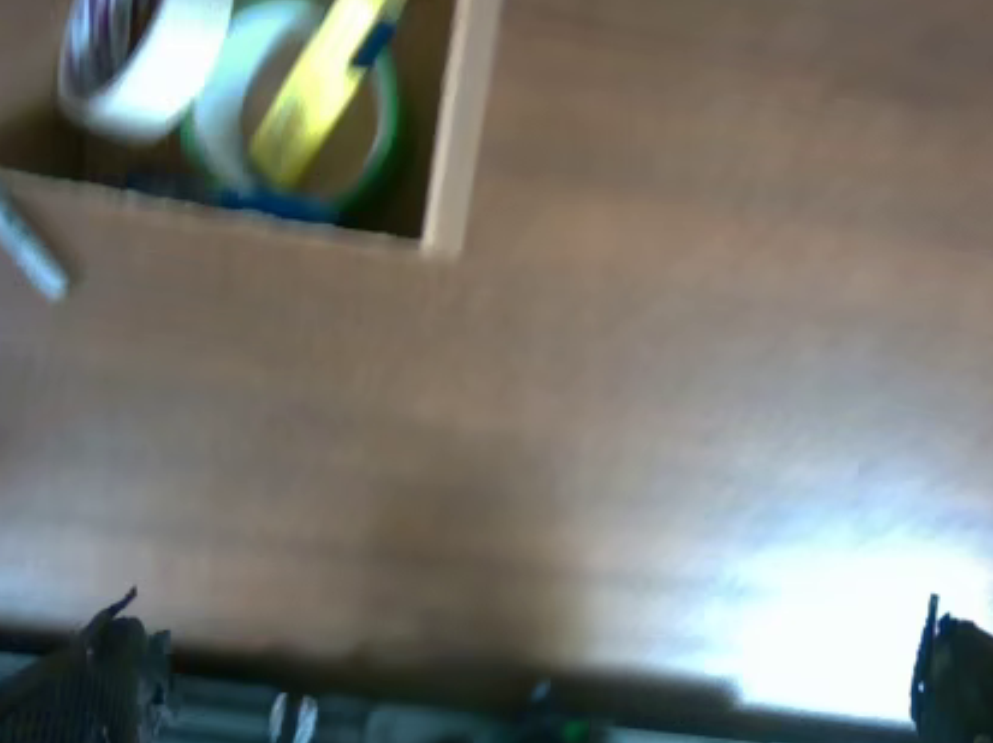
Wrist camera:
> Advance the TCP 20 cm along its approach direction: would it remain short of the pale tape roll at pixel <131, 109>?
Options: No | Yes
Yes
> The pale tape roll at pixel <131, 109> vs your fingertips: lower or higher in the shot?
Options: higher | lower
higher
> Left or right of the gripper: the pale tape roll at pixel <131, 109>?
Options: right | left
left
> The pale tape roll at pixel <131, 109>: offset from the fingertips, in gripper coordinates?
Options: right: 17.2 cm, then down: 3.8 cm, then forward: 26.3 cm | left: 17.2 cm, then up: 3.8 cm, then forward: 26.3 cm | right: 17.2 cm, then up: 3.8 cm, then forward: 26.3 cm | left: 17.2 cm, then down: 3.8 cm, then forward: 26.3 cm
left: 17.2 cm, then up: 3.8 cm, then forward: 26.3 cm
